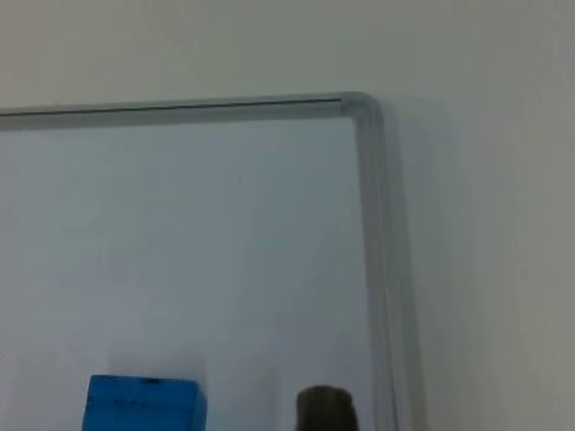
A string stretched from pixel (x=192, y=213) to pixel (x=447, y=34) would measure 20 cm.
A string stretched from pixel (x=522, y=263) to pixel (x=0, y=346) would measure 29 cm.
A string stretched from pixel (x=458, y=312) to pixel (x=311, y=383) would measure 9 cm.
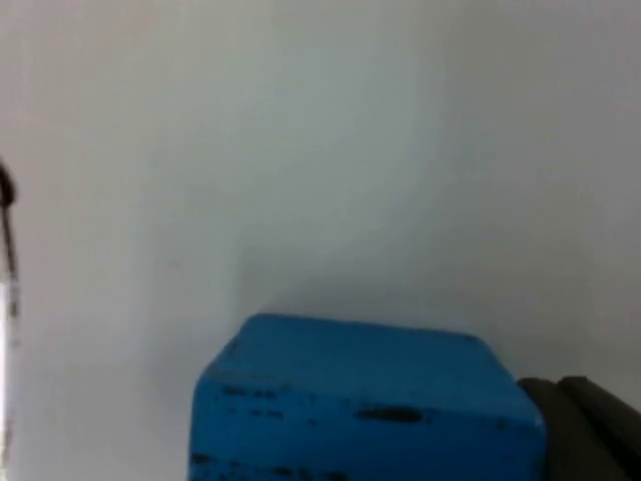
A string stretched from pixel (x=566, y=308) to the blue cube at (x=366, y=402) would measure 6 cm.
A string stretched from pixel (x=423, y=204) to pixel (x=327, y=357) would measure 4 cm.
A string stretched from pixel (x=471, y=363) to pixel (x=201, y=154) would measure 7 cm.
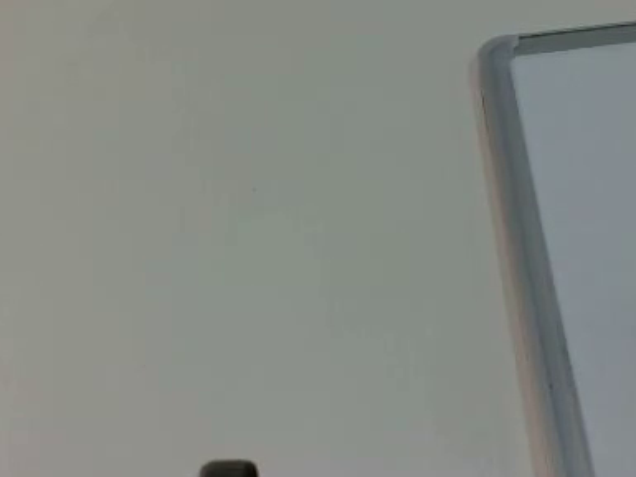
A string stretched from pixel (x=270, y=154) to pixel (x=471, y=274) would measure 14 cm.
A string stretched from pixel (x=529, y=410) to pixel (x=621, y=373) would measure 4 cm.
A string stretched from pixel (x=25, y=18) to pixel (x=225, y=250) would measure 26 cm.
